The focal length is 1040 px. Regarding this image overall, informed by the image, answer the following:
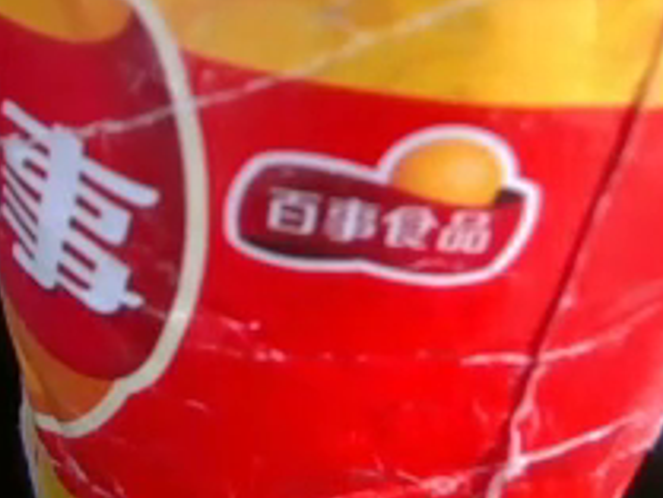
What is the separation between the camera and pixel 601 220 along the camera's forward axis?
0.05m

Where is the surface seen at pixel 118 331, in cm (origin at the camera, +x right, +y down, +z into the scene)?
(-1.1, 0.4, 5.5)

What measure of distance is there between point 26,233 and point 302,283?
0.053ft

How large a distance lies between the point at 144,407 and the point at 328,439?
1.0cm

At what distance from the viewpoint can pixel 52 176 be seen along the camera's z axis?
5.1 cm

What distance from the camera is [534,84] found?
4.4 centimetres

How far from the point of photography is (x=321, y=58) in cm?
4.3

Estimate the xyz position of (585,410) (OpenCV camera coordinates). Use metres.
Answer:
(0.013, 0.009, 0.058)

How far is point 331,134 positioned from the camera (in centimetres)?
4.5

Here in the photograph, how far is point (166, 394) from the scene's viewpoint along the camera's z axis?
5.7 cm

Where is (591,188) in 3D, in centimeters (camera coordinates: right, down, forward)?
(1.1, -0.3, 4.8)

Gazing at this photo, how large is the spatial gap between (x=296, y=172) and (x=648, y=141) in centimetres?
1.5

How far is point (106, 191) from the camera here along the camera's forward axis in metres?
0.05

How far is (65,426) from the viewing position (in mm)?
63

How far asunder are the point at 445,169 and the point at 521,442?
0.02 metres

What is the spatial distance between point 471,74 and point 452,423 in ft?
0.07

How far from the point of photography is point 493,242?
0.05m
